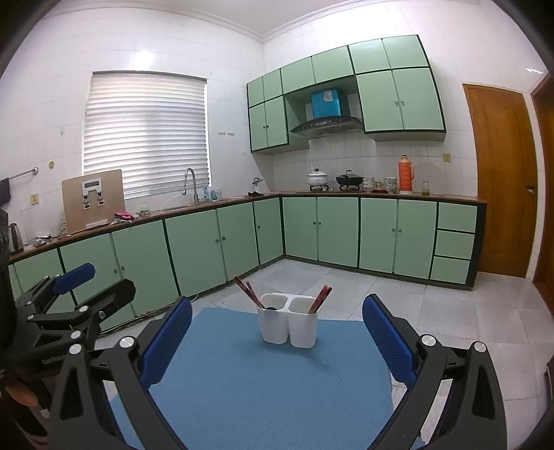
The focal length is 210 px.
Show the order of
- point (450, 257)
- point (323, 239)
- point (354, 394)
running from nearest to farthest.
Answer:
point (354, 394)
point (450, 257)
point (323, 239)

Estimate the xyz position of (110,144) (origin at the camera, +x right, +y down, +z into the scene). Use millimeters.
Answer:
(-1556, -854, 1390)

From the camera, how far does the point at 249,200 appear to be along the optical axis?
209.3 cm

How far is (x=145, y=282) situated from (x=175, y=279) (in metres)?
0.260

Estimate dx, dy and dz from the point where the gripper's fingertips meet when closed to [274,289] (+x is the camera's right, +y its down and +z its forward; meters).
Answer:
(-0.021, 0.445, 1.737)

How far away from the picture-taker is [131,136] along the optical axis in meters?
1.542

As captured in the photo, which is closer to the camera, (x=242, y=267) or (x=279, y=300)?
(x=279, y=300)

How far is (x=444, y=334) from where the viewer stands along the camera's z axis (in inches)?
36.71

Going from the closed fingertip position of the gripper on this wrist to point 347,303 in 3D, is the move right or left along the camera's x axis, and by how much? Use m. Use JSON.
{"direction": "right", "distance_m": 0.540}

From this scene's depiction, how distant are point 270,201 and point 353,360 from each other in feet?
6.716

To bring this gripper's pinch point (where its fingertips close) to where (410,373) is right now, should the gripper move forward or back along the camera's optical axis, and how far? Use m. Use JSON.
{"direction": "back", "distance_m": 0.066}

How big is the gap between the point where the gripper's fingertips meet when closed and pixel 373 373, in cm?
42.6

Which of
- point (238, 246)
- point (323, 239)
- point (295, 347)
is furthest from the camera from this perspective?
point (323, 239)

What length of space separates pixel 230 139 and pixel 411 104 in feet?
6.913

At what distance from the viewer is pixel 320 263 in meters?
2.306

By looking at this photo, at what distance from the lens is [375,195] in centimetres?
171.9

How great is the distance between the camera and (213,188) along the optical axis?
2.363 m

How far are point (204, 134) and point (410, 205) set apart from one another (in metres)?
2.264

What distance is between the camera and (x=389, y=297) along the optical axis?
58.98 inches

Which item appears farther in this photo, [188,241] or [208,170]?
[208,170]

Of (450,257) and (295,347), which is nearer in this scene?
(295,347)

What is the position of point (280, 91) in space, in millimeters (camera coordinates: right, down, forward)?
(48, -1745, 2158)

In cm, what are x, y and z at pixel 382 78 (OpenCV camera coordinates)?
(98.5, -147.0, 139.7)

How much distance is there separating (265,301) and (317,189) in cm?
200.6

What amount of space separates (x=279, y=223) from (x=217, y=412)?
2.261m

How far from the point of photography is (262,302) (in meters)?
0.534

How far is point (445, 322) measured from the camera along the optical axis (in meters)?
1.037
